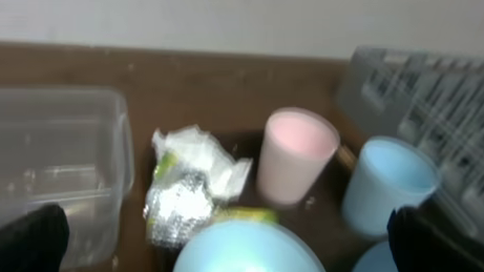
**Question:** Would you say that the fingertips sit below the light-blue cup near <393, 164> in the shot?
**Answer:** yes

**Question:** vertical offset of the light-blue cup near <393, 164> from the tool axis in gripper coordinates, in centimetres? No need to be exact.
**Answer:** 15 down

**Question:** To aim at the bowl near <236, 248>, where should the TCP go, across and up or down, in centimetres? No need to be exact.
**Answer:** 1 right and 17 down

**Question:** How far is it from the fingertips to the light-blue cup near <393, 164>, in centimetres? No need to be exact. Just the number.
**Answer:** 34

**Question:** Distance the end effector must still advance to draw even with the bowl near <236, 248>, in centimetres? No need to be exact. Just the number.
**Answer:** 14

